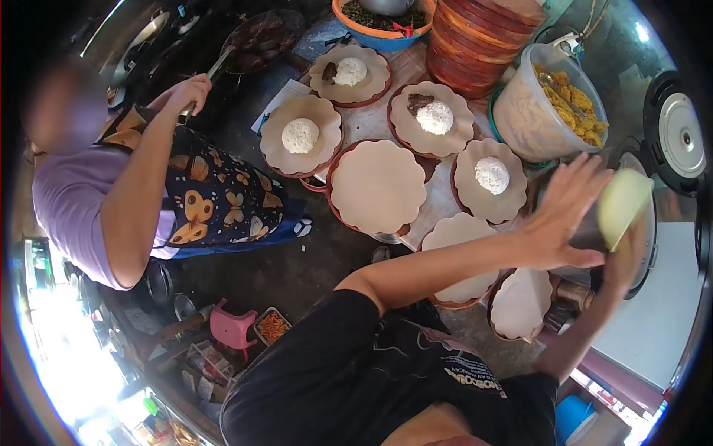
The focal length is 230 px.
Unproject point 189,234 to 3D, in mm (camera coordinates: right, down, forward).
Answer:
(-439, 16, 456)

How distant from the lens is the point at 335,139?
0.584 metres

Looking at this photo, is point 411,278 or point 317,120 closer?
point 411,278

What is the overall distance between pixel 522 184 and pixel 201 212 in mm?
891

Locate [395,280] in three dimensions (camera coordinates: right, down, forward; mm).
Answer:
(41, 65, 279)

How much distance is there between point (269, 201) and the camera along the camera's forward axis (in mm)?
823

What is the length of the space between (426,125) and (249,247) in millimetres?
814

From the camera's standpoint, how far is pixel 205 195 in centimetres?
47.3

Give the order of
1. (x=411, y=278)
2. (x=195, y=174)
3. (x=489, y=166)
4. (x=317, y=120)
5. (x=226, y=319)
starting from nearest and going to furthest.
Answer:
(x=411, y=278), (x=195, y=174), (x=489, y=166), (x=317, y=120), (x=226, y=319)

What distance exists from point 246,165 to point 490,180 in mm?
799

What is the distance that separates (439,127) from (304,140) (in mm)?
360

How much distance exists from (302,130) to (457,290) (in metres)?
0.602

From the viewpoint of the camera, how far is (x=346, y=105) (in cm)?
58.2

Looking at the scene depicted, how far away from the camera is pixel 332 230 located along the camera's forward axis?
1.366m

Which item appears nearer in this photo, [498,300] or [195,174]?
[195,174]

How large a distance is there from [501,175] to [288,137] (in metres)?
0.578

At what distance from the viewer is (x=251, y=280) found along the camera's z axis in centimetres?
143.6

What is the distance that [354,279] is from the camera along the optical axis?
0.980 ft

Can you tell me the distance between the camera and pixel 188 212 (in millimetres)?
432

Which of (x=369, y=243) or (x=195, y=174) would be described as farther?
(x=369, y=243)

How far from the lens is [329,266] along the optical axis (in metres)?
1.411

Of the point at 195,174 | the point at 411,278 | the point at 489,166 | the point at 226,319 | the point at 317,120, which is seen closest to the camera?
the point at 411,278

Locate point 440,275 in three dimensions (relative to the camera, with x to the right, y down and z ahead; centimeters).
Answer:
(9.4, 5.8, 26.6)
